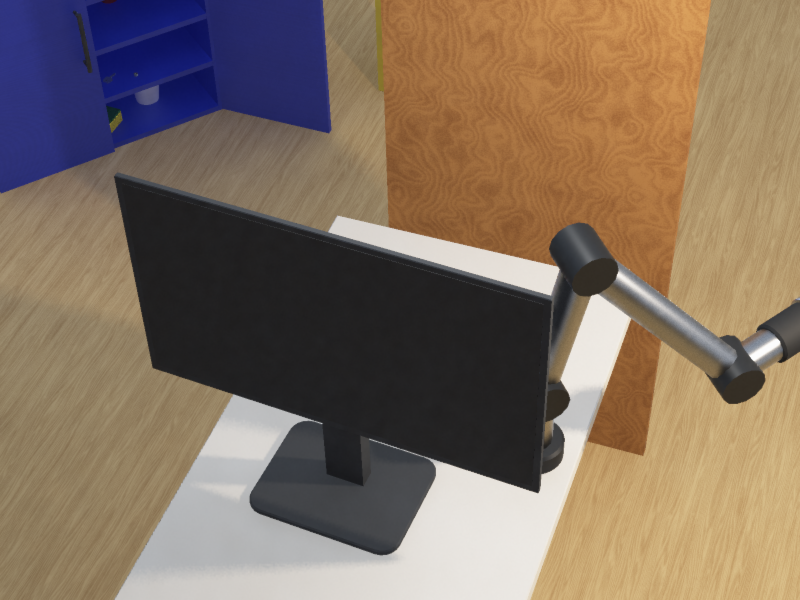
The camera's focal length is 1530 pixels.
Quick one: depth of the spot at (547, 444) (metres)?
2.09 meters
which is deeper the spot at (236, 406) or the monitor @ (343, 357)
The spot at (236, 406)
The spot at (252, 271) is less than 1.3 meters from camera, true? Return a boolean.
False
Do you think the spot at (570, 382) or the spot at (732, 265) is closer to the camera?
The spot at (570, 382)
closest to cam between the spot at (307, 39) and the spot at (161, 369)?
The spot at (161, 369)
